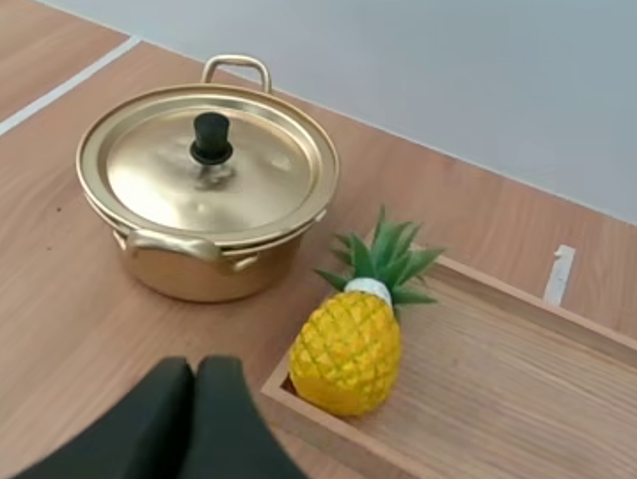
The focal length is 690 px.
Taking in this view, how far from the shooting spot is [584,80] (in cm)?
51.5

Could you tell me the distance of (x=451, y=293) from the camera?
0.47m

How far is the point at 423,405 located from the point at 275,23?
36.0 cm

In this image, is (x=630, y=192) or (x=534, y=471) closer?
(x=534, y=471)

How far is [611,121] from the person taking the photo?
1.724ft

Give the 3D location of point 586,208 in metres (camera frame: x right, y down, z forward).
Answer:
(0.219, -0.026, 0.577)

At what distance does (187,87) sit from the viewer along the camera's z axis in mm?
498

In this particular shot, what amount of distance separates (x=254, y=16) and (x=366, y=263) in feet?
1.00

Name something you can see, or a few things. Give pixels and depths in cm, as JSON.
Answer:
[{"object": "shallow rectangular wooden tray", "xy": [556, 433], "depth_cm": 40.7}, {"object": "small black knob", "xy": [213, 139], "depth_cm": 42.6}]

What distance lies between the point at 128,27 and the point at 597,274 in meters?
0.49

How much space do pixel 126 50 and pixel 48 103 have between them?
114 mm

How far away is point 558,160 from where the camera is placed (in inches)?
22.22

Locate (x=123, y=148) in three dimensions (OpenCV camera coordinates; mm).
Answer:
(-129, -61, 445)

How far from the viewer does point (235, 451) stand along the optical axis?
8.4 centimetres

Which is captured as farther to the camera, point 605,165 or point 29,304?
point 605,165

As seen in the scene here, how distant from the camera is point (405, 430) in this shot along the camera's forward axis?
0.40 metres

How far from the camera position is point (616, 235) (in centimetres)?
55.8
